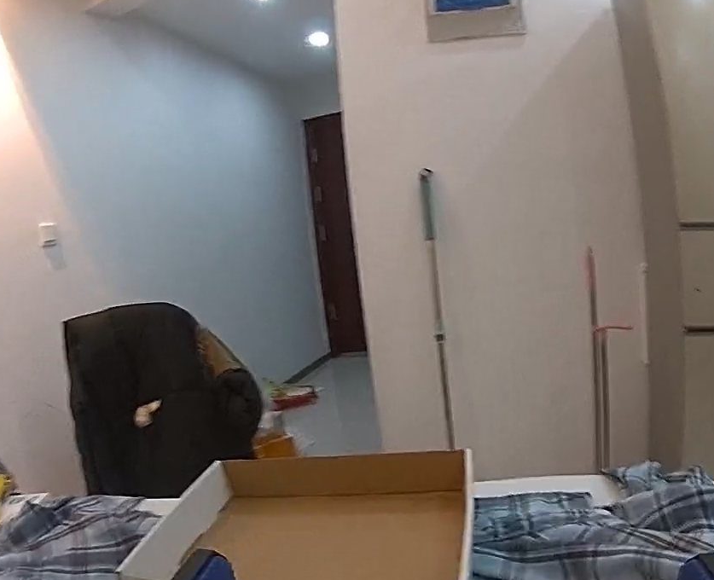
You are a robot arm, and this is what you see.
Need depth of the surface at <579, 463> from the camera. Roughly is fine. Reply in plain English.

The depth of the surface at <579, 463> is 159 centimeters.

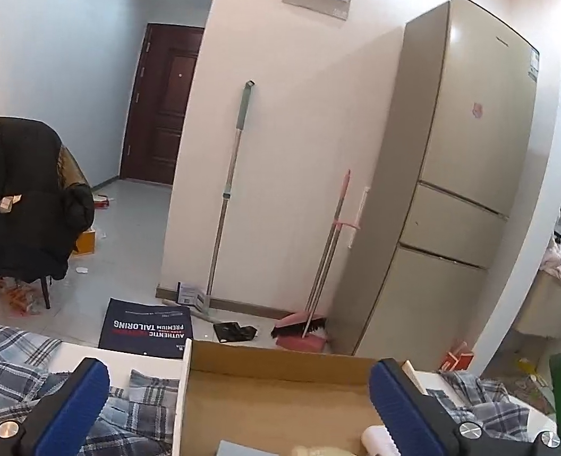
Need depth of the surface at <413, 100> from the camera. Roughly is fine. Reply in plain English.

The depth of the surface at <413, 100> is 124 centimeters.

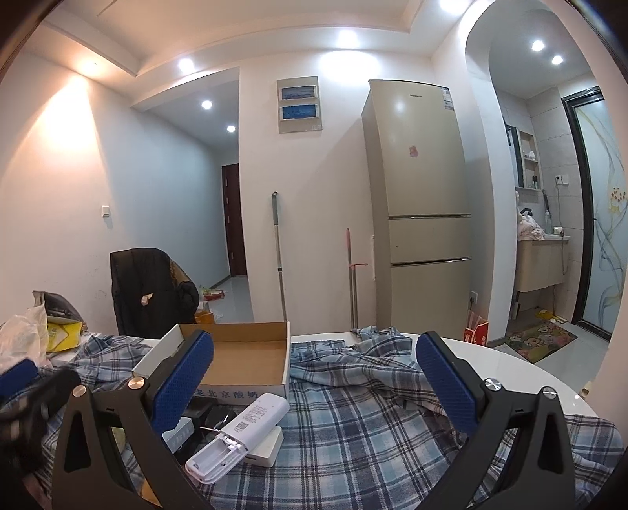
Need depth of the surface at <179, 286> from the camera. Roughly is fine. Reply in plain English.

The depth of the surface at <179, 286> is 138 centimeters.

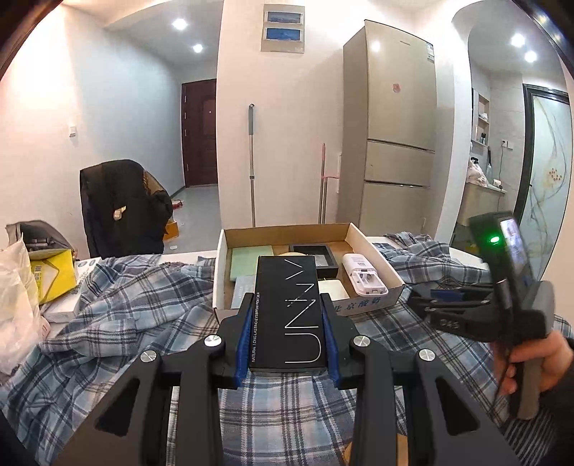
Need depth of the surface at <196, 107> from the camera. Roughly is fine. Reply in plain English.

The depth of the surface at <196, 107> is 329 centimeters.

